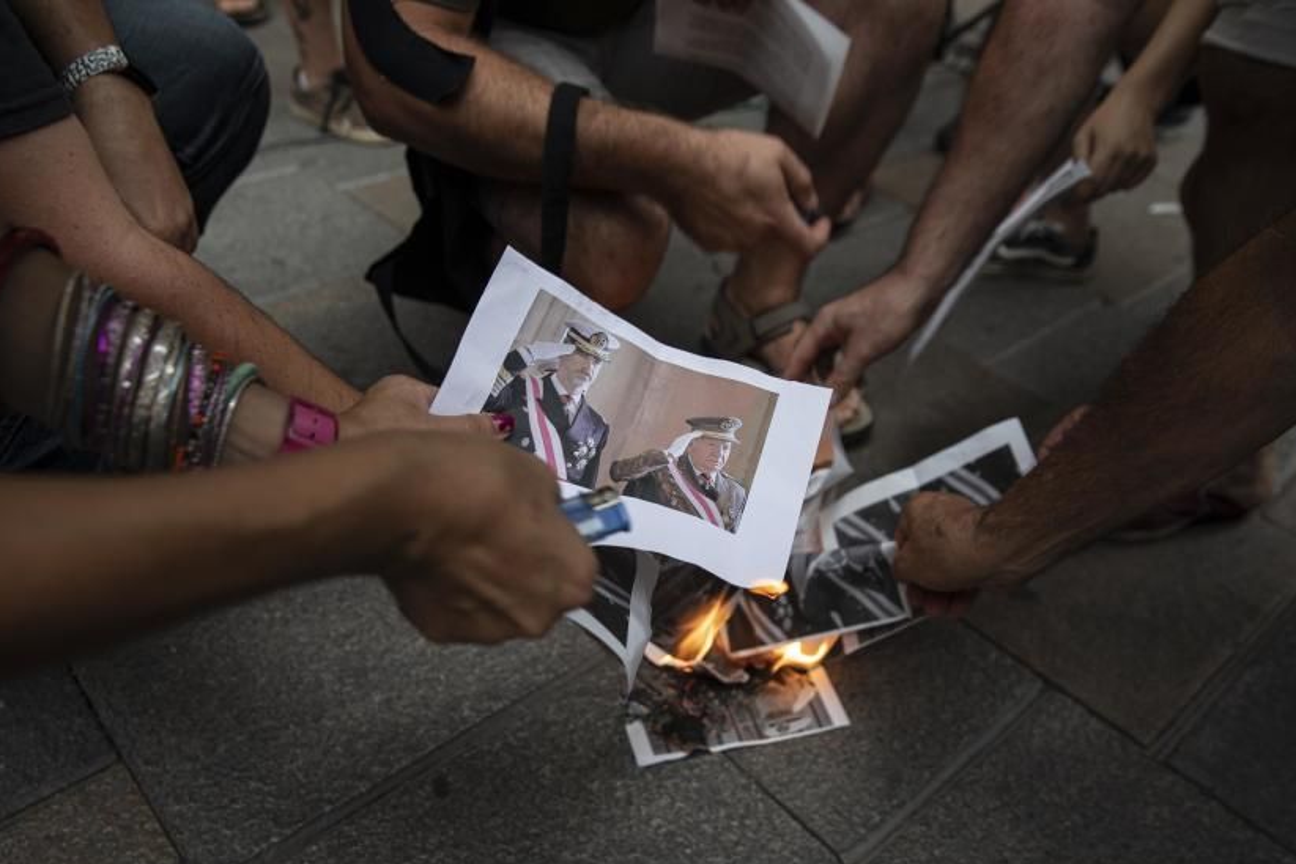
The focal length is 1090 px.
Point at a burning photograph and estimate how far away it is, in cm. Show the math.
Position in the image: (643, 424)
Edge pixels: (473, 320), (797, 518)
Apparent span = sqrt((797 - 473)^2 + (518 - 320)^2) = 380 px
Real span ≈ 22.9 cm
Depth = focal length * real span / apparent span = 1090 * 22.9 / 380 = 65.7 cm
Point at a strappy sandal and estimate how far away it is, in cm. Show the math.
Position in the image: (766, 331)
Edge pixels: (712, 302), (871, 425)
Apparent span = sqrt((871 - 712)^2 + (425 - 302)^2) = 201 px
Real span ≈ 17.6 cm
Depth = focal length * real span / apparent span = 1090 * 17.6 / 201 = 95.4 cm
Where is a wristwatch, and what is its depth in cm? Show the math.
Position in the image: (104, 65)
Edge pixels: (63, 70), (153, 81)
Apparent span = sqrt((153 - 63)^2 + (81 - 70)^2) = 91 px
Real span ≈ 5.5 cm
Depth = focal length * real span / apparent span = 1090 * 5.5 / 91 = 65.9 cm
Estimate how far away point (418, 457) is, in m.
0.398
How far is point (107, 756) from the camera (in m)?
0.696
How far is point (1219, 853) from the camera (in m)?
0.703
